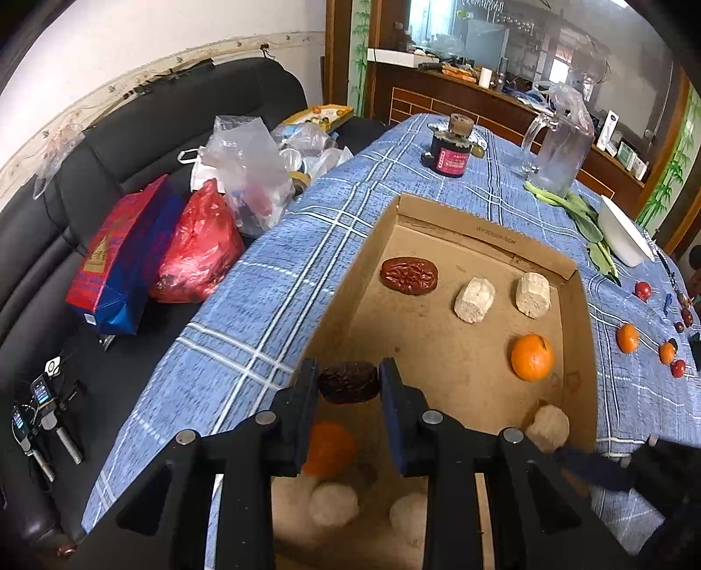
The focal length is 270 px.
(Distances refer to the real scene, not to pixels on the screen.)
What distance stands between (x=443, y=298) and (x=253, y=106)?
103.7 centimetres

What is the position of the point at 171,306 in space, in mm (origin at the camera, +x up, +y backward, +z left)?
(-28, -549, 432)

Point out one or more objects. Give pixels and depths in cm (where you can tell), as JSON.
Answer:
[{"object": "open cardboard box", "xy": [490, 230], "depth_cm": 22.1}, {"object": "dark jar", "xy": [451, 151], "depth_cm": 30.5}, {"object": "glass pitcher", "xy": [559, 148]}, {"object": "red date", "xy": [408, 274], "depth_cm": 19.6}, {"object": "dark wrinkled date", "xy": [348, 382], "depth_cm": 11.5}, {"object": "white bowl", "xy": [621, 236]}]

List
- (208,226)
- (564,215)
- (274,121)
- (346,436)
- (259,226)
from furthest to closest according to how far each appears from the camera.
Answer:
(274,121) → (259,226) → (208,226) → (564,215) → (346,436)

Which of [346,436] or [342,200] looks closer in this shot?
[346,436]

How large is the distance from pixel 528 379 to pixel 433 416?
0.134 metres

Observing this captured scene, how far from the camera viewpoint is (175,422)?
0.431ft

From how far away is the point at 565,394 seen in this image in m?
0.158

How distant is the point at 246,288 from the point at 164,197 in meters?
0.456

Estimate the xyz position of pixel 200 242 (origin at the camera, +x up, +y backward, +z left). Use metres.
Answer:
(0.107, -0.485, 0.307)

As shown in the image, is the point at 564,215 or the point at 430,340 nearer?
the point at 430,340

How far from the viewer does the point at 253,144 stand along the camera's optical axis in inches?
21.04

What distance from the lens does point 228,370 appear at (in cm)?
15.7

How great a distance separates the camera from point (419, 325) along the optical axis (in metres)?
0.194

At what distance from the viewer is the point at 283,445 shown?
0.069 meters

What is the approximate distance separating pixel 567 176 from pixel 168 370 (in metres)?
0.565

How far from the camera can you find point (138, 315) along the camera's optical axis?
1.371ft

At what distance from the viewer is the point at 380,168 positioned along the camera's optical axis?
0.312 m
